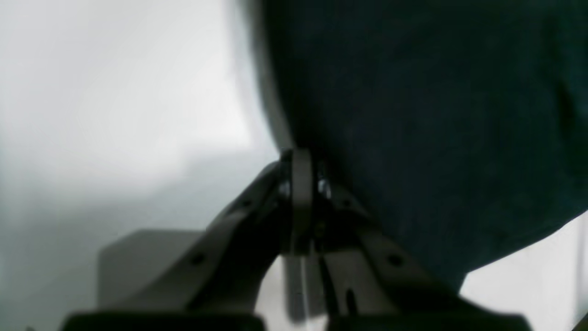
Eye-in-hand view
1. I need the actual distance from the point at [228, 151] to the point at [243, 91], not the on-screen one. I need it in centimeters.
3.1 centimetres.
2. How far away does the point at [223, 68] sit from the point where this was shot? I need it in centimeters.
12.2 centimetres.
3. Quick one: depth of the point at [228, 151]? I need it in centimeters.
12.4 centimetres.
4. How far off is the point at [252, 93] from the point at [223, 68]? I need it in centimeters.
1.8 centimetres.
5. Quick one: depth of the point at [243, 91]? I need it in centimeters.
12.4 centimetres.
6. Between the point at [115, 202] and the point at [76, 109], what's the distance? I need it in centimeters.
4.5 centimetres.
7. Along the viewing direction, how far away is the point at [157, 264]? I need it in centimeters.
11.9 centimetres.
